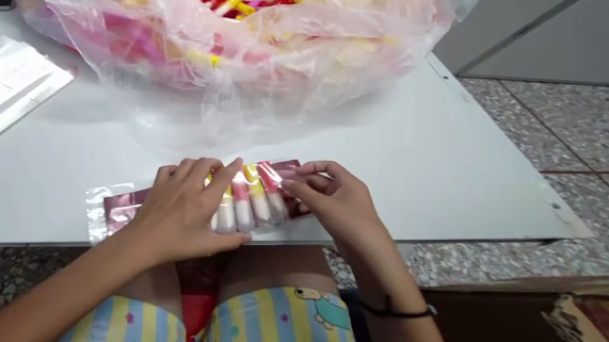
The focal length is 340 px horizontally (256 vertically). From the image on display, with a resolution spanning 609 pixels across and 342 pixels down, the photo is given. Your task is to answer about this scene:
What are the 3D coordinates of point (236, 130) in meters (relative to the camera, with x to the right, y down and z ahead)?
(-0.073, -0.056, 0.402)

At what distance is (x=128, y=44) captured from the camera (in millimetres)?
310

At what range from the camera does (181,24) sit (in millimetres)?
317

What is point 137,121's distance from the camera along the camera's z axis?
38.1 cm

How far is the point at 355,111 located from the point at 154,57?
0.895ft

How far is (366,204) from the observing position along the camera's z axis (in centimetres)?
36.5

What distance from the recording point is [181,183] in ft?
1.112

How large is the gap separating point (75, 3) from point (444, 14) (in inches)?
17.53

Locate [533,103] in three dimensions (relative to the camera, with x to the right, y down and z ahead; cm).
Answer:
(110.8, -48.7, 213.6)

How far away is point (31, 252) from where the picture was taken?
824 mm

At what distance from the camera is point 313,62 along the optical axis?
1.269 ft

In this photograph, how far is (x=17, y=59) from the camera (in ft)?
1.050

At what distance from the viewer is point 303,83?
40.6 centimetres

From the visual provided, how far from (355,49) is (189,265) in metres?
0.893

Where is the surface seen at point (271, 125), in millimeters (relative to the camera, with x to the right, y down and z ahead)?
(-34, -67, 420)
